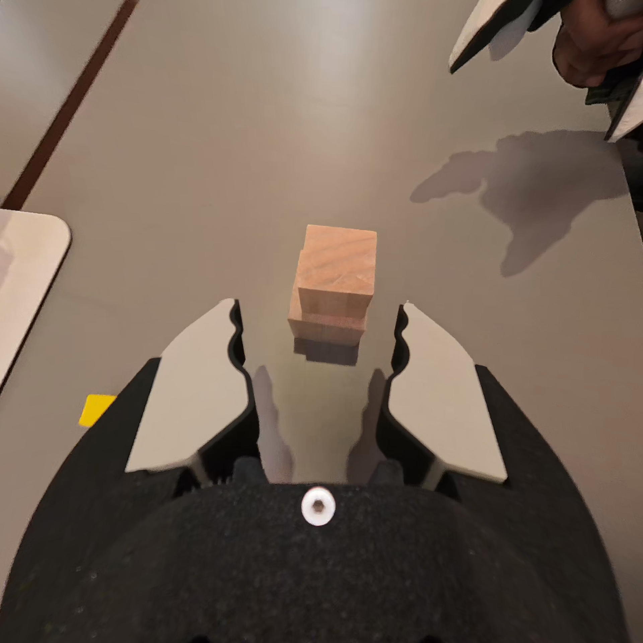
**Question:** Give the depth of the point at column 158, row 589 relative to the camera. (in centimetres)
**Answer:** roughly 4.0 centimetres

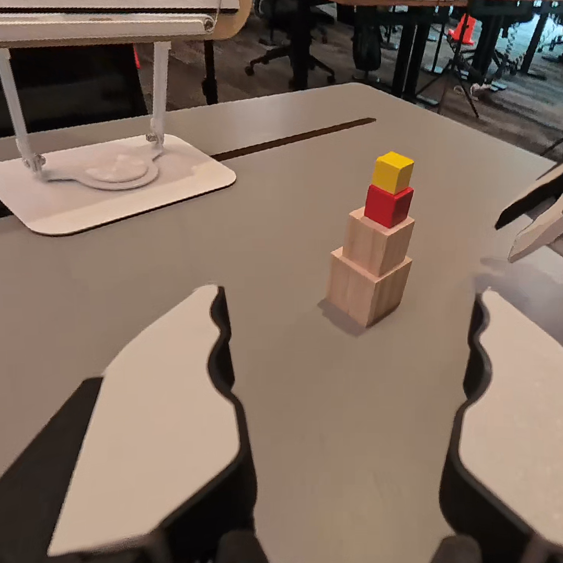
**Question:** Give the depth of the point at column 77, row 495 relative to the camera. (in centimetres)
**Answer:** roughly 6.9 centimetres

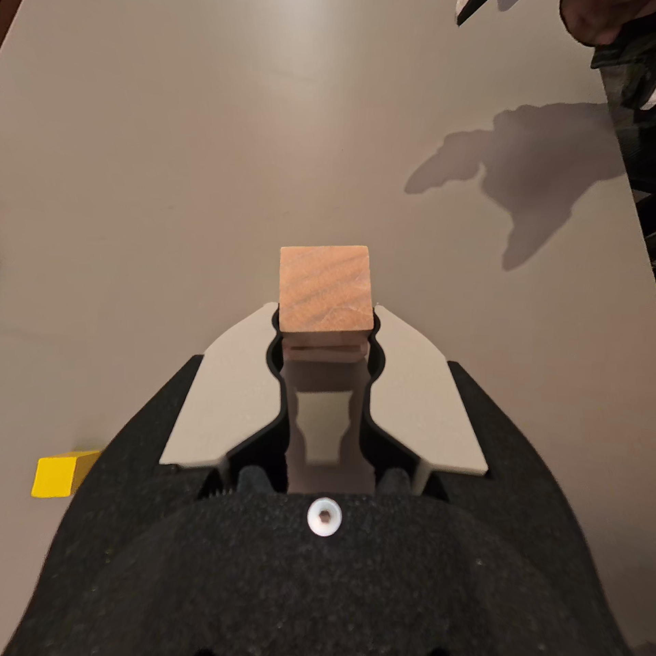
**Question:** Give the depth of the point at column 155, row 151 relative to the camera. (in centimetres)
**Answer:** roughly 23.1 centimetres

